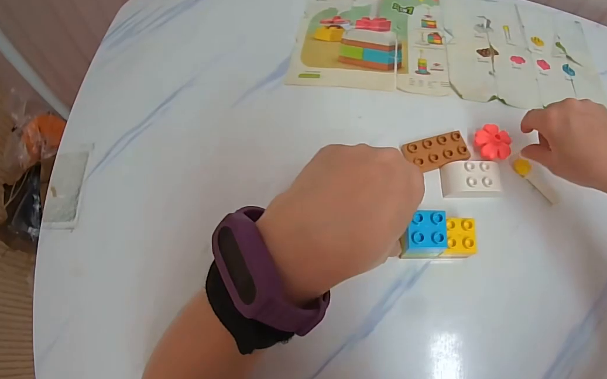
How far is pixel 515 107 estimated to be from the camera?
350 millimetres

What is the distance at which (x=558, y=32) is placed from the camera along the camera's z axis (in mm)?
392

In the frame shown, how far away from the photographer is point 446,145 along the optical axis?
0.332 meters

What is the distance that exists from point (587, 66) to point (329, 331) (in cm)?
48.4

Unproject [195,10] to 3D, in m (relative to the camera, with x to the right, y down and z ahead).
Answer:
(-0.169, -0.251, 0.455)

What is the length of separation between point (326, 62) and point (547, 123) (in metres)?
0.244

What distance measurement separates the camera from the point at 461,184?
0.312 meters

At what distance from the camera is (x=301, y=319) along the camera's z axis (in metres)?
0.163

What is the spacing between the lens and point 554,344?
259 millimetres

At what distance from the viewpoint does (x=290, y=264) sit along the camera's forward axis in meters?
0.169

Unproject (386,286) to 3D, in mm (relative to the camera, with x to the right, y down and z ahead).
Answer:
(72, 86, 304)

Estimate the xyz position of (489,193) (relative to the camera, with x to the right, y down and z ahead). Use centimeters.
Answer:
(17.1, 0.1, 30.4)

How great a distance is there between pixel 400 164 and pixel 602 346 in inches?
11.96

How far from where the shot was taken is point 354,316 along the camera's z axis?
0.299 metres

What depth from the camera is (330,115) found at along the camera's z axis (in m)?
0.370

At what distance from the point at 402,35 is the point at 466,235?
0.857 ft
